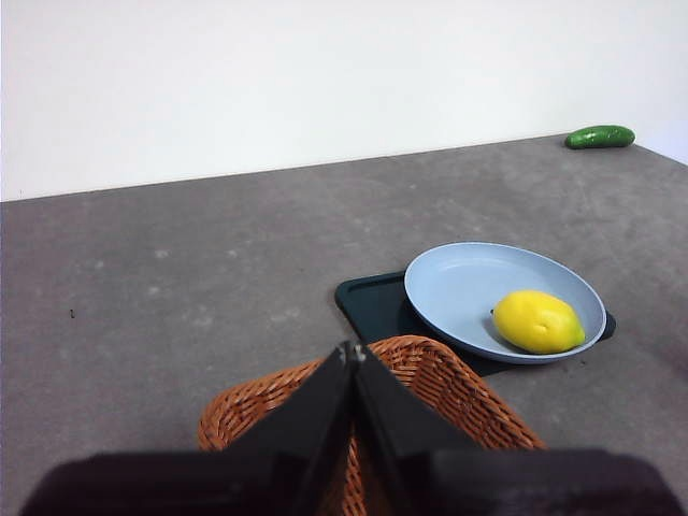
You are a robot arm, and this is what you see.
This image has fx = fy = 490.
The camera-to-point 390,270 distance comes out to 0.592 m.
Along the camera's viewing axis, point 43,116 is 0.638 m out.
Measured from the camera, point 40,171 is 0.666 m away.
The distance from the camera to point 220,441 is 0.302 m.
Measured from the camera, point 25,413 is 0.385 m away.
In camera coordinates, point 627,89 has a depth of 1.045 m.
